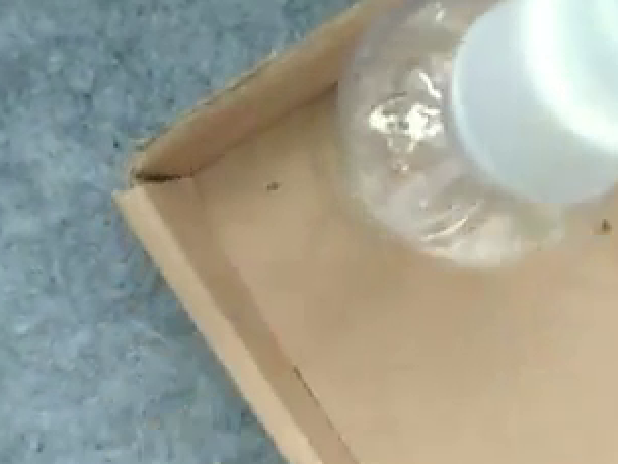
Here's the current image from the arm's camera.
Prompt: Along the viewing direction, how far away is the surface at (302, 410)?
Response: The camera is 18.5 cm from the surface at (302, 410).

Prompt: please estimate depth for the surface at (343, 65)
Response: I'd say 18.7 cm.

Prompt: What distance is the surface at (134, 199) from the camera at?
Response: Its depth is about 16.6 cm.

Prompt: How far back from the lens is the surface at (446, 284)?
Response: It's 20.9 cm away.

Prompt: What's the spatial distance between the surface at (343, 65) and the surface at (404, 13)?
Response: approx 2.2 cm

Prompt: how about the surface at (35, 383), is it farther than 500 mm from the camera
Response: no

